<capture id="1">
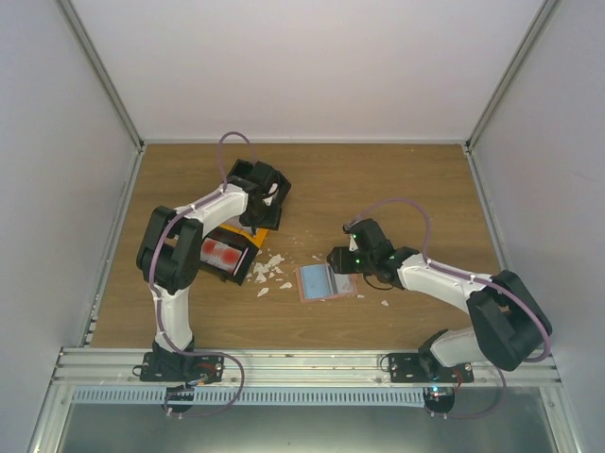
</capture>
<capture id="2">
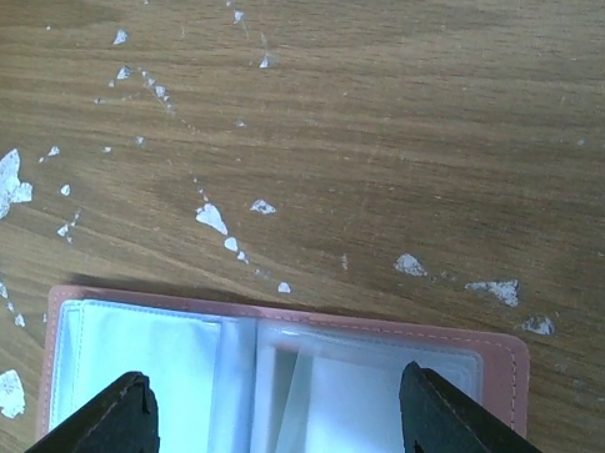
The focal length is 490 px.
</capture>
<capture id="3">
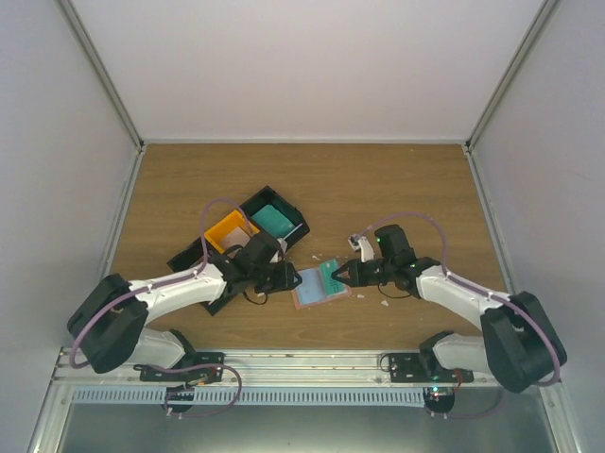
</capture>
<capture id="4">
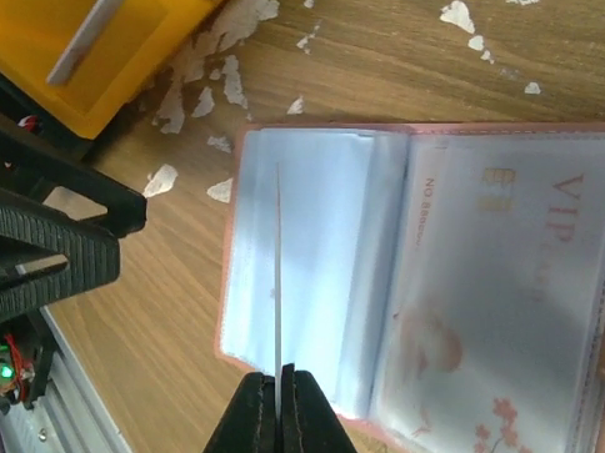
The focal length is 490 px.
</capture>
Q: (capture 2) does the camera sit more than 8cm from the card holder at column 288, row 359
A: yes
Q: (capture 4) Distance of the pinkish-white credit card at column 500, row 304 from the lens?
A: It's about 12.7cm away.
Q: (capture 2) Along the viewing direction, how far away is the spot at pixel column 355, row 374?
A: The spot at pixel column 355, row 374 sits about 12.9cm away.
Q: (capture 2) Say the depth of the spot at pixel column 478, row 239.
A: That's 13.4cm.
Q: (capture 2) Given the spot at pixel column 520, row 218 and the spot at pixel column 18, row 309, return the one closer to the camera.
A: It's the spot at pixel column 520, row 218.
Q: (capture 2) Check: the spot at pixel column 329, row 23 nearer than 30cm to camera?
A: yes
